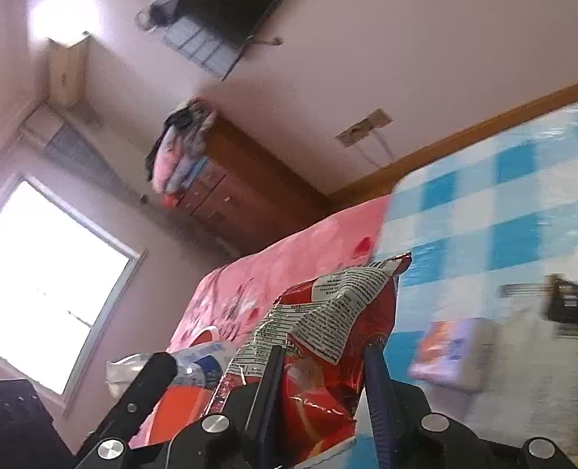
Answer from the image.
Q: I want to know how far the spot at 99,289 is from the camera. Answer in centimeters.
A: 262.5 cm.
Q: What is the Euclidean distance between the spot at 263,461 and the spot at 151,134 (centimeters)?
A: 290.7 cm.
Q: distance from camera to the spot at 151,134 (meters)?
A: 2.617 m.
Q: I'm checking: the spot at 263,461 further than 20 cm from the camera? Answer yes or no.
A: No.
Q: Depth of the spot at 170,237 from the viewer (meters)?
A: 2.915 m.
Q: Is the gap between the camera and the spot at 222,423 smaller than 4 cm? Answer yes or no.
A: No.
